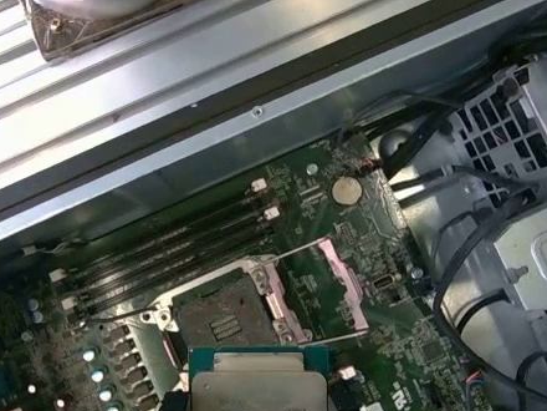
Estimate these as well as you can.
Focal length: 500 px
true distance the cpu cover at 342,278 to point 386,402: 91 mm
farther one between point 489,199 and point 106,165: point 489,199
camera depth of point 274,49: 379 mm
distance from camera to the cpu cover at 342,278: 329 mm
